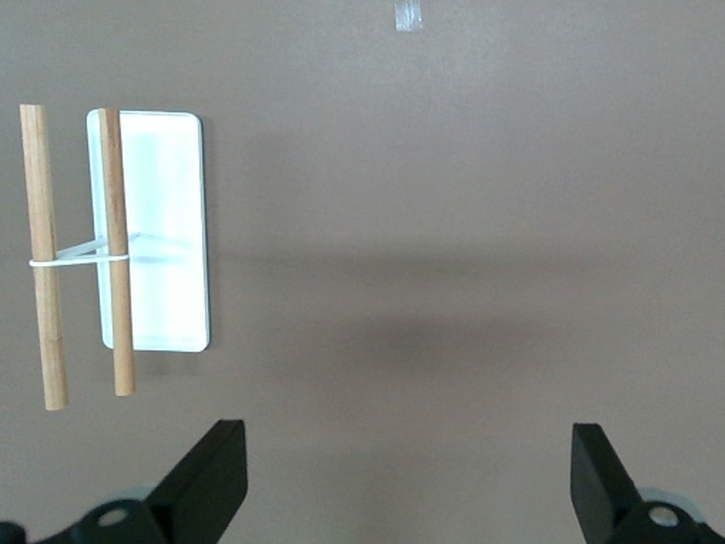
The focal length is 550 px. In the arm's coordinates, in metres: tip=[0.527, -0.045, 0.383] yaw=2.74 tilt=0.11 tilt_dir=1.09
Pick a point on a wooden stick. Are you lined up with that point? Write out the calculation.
Wooden stick: at (34, 133)
Spot straight below the gripper: (439, 210)
Offset right in the image ≈ -0.294 m
Offset up in the image ≈ 0.085 m
Image right, in the arm's axes = (cos(yaw), sin(yaw)) = (cos(2.74), sin(2.74)) = (-0.920, 0.391)
Image up, in the arm's axes = (-sin(yaw), cos(yaw)) = (-0.391, -0.920)
Move = offset right × image right + offset up × image up = -0.294 × (-0.920, 0.391) + 0.085 × (-0.391, -0.920) = (0.237, -0.193) m
Target = tip + move = (0.527, -0.045) + (0.237, -0.193) = (0.764, -0.238) m
Length of the move = √(0.237² + (-0.193)²) = 0.306 m
Lined up (within 0.02 m)? 0.306 ≥ 0.02, so no
